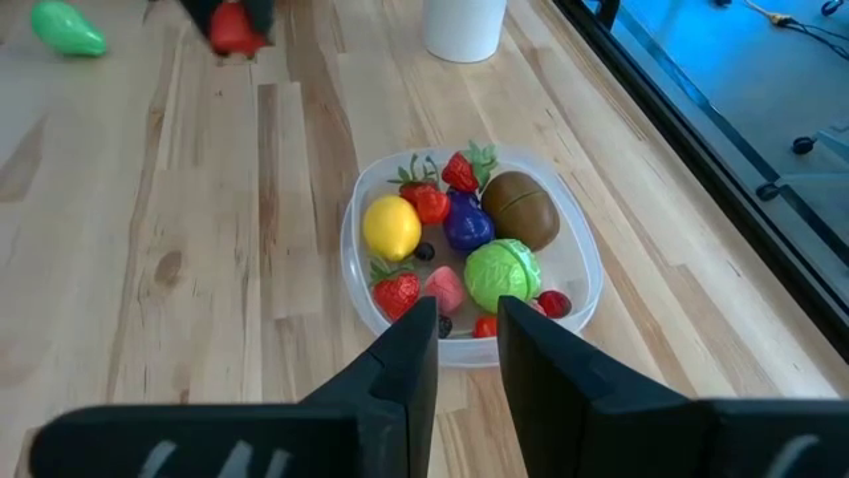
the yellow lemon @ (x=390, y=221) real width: 5 centimetres
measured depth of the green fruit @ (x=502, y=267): 29 centimetres
